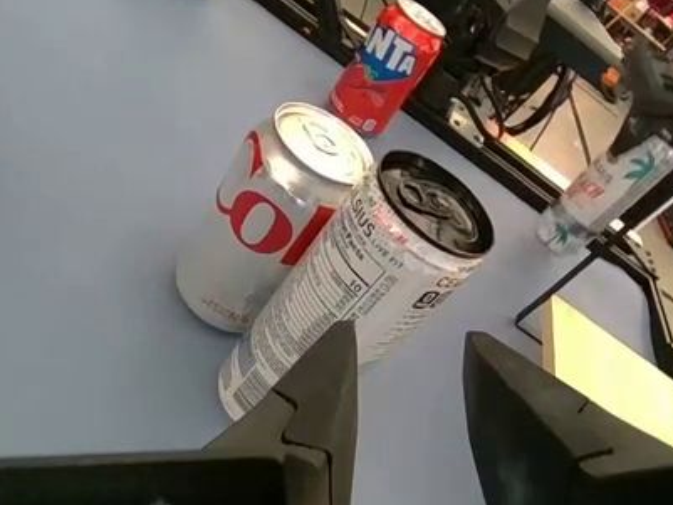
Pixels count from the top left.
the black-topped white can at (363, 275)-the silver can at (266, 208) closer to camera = black-topped white can
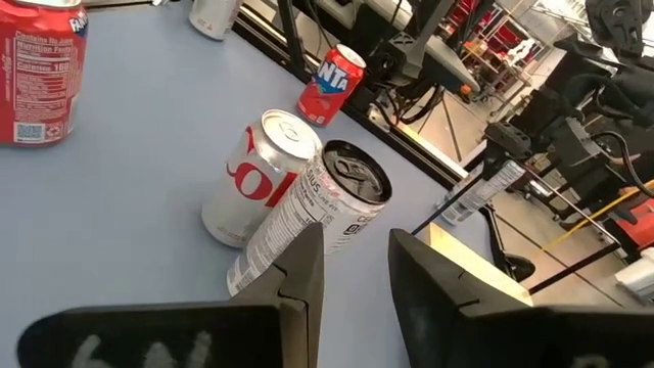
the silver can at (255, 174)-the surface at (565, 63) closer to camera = silver can at (255, 174)
